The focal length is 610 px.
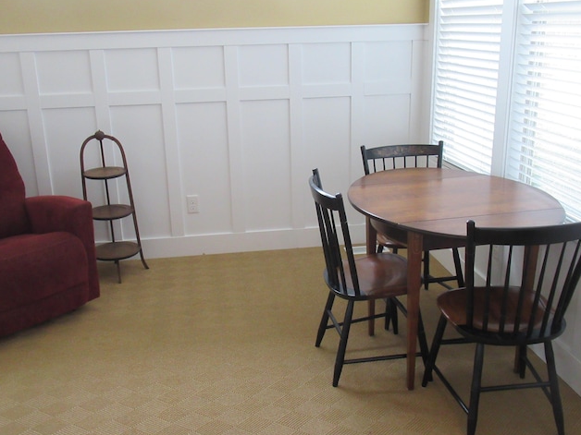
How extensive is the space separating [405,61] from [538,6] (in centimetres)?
139

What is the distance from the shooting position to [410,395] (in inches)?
98.6

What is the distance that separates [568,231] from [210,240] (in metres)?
2.61

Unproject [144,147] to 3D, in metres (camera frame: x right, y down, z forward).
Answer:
(-0.93, -0.45, 3.89)

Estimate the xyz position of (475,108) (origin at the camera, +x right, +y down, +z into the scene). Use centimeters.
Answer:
(99, -59, 329)

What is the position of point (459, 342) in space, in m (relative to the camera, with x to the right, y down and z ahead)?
(0.68, 0.51, 2.48)

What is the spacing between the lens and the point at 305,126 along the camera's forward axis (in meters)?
3.99

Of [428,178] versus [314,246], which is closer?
[428,178]

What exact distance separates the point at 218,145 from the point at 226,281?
0.90 meters

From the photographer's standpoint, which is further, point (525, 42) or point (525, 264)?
point (525, 42)

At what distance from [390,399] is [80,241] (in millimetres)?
1801

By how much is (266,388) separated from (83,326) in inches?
45.0

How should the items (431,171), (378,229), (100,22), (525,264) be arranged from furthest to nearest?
(100,22), (431,171), (378,229), (525,264)

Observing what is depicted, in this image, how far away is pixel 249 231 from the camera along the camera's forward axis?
4.14 metres

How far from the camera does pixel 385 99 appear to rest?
13.2 ft

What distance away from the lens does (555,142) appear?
2562mm

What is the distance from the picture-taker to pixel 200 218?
4.07 meters

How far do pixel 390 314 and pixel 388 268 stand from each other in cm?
39

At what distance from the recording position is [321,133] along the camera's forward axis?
13.2 ft

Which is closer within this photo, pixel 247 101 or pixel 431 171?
pixel 431 171

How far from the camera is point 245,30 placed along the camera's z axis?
3.76 metres

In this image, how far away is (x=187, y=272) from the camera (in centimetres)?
382

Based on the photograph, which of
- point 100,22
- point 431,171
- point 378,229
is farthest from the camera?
point 100,22
